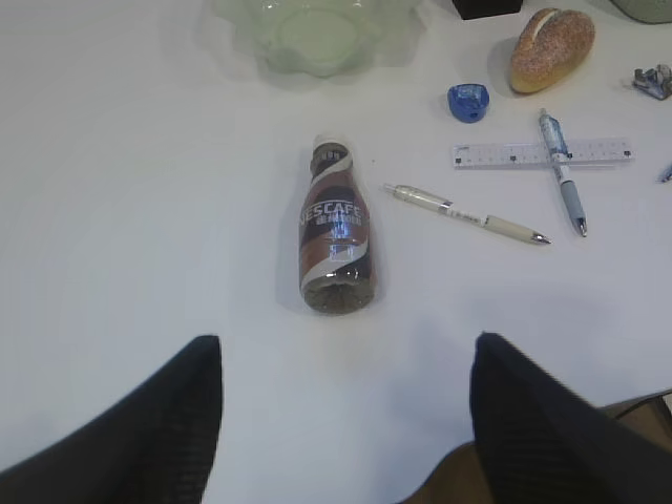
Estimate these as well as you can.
distance, fingertips to the coffee bottle at pixel (336, 233): 10.1in
